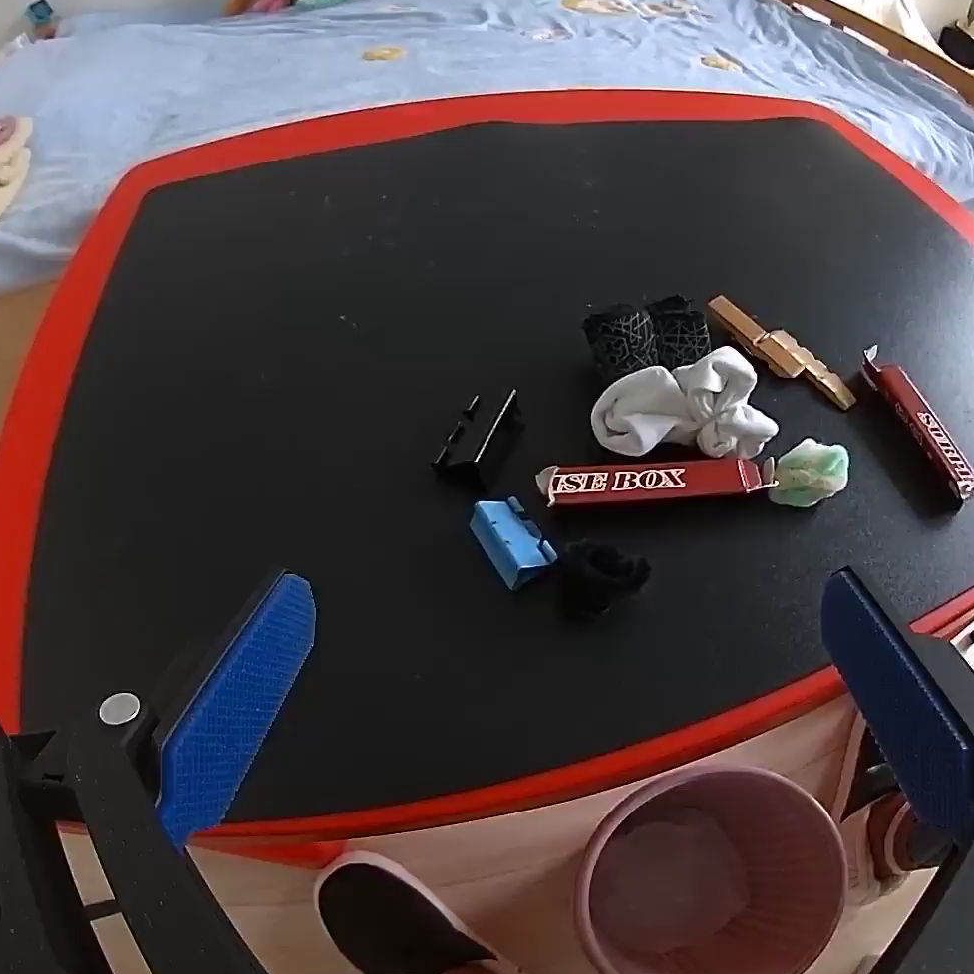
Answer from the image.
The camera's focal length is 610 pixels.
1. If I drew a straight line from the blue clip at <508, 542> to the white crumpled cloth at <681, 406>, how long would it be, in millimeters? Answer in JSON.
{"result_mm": 86}
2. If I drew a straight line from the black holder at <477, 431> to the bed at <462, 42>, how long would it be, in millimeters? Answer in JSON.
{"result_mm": 821}
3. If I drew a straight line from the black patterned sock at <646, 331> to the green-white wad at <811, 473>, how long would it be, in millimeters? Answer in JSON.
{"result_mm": 92}
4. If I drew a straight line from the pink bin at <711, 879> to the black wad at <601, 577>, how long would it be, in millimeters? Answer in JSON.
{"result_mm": 515}
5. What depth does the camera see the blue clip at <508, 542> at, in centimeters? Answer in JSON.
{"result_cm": 21.1}
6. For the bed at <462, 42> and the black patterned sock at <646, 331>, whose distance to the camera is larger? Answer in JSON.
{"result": "bed"}
